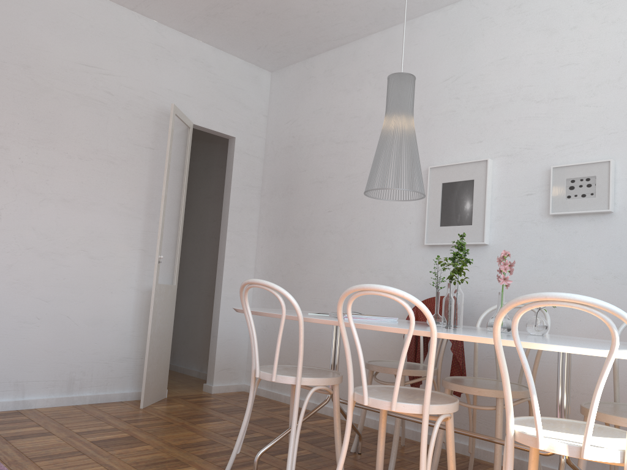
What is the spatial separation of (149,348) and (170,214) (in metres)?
1.00

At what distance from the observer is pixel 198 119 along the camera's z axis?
14.7 feet

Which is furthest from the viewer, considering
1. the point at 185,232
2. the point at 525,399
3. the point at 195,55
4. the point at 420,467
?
the point at 185,232

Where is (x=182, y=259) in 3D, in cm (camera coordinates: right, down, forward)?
(-139, 16, 577)

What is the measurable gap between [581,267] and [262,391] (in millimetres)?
2745

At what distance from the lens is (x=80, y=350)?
12.4 ft

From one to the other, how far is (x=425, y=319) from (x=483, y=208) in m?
0.76

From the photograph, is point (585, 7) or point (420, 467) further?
point (585, 7)

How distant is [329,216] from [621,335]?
87.3 inches

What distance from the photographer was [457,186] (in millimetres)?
3432

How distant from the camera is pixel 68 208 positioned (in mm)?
3750

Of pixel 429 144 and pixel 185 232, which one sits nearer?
pixel 429 144

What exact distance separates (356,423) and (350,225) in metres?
1.43

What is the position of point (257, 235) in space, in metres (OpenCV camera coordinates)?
(-0.51, -0.08, 4.90)

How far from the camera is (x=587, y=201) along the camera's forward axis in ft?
9.40

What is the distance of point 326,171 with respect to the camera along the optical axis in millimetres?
4369

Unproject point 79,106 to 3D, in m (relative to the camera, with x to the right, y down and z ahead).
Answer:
(-1.64, -0.97, 3.81)

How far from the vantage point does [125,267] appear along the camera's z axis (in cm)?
403

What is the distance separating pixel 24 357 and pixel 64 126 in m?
1.57

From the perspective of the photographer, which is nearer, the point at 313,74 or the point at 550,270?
the point at 550,270

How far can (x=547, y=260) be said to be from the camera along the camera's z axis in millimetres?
3019

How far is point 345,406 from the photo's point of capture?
12.9ft

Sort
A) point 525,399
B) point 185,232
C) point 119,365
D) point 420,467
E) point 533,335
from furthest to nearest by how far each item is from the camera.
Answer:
1. point 185,232
2. point 119,365
3. point 525,399
4. point 533,335
5. point 420,467
